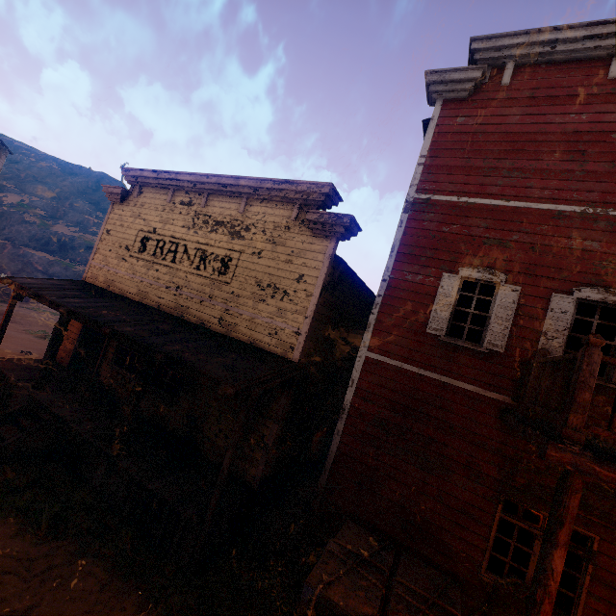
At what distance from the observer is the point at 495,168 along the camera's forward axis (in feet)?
22.6

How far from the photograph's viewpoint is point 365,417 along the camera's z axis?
6969 mm

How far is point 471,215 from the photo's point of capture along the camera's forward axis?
6.88 meters

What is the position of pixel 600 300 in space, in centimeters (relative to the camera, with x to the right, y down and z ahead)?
(535, -13, 564)

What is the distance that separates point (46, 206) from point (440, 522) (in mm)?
59106

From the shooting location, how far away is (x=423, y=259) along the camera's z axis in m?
7.13

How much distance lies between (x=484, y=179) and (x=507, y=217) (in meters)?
1.05

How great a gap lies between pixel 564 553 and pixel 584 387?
1.81 m

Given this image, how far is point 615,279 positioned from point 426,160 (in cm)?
455

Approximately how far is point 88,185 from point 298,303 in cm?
6569

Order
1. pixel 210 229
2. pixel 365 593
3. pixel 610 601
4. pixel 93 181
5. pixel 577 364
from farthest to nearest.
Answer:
pixel 93 181, pixel 210 229, pixel 610 601, pixel 365 593, pixel 577 364

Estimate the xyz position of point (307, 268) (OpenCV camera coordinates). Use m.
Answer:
(-0.01, -1.06, 8.21)

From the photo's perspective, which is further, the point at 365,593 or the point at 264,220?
the point at 264,220

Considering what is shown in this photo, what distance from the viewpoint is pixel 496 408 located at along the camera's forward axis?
6.01m

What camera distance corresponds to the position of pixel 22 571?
16.4 feet

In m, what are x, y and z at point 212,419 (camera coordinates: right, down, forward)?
(-2.64, 3.07, 8.49)

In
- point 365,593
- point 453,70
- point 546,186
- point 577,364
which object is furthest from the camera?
point 453,70

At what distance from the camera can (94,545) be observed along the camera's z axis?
586 cm

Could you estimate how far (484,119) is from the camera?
23.6ft

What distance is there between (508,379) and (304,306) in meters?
4.70

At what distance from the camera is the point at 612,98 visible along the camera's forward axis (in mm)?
6223

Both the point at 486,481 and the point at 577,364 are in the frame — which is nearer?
the point at 577,364

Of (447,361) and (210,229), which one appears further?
(210,229)
